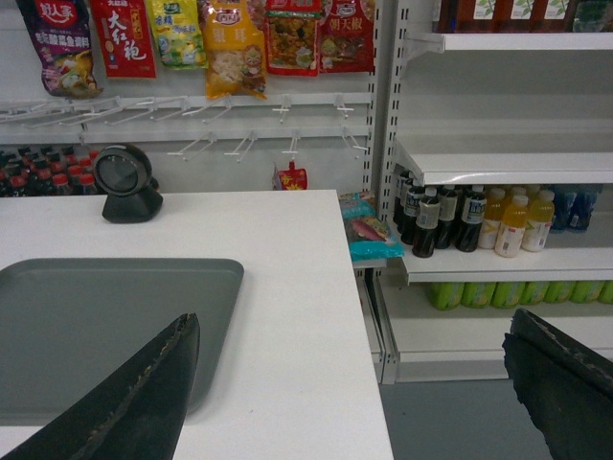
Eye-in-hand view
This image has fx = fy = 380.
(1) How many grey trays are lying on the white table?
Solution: There is one grey tray on the table.
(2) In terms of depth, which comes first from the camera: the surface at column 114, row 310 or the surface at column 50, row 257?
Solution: surface at column 114, row 310
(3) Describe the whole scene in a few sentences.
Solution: A white table with a flat grey tray on it stands in front of store-style shelving. Colorful snack packets hang from a rack at the back, and the white shelves on the right hold bottled drinks and a row of green items. Two dark gripper fingers reach in from the bottom left and right.
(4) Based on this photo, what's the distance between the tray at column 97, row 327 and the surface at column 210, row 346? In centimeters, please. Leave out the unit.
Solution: 14.4
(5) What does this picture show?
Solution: It shows a robot gripper's view of a white table in front of shelves and racks stocked with packaged snacks and drinks.
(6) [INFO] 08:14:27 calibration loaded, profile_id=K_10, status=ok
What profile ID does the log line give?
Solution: The profile ID is K_10.
